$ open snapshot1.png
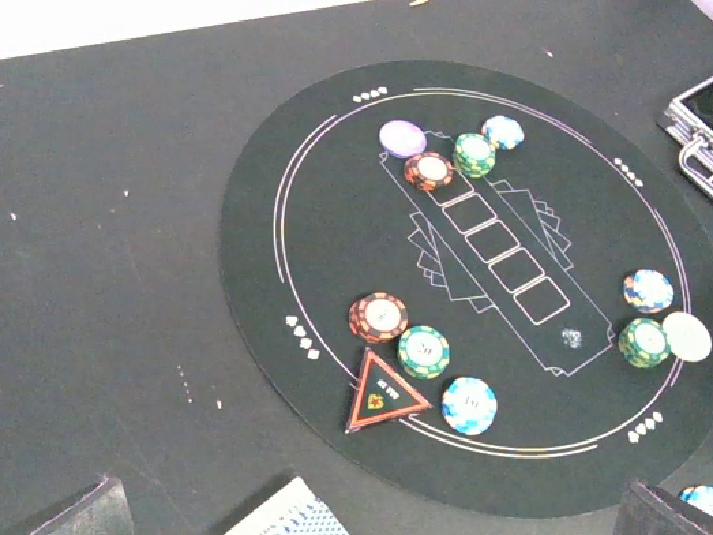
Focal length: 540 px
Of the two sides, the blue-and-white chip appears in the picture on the right.
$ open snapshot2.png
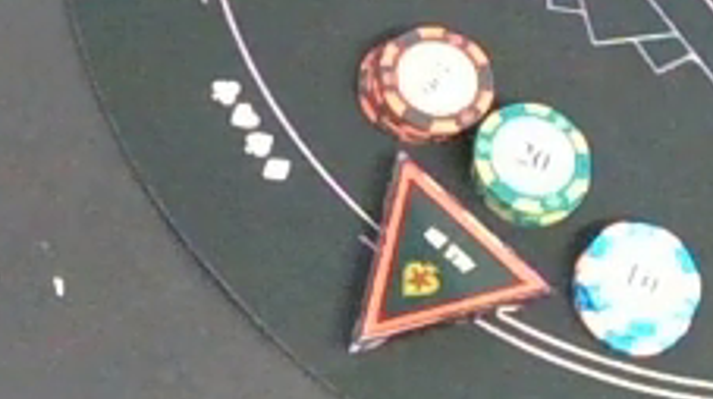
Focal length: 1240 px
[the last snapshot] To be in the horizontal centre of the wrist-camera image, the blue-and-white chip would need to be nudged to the left.
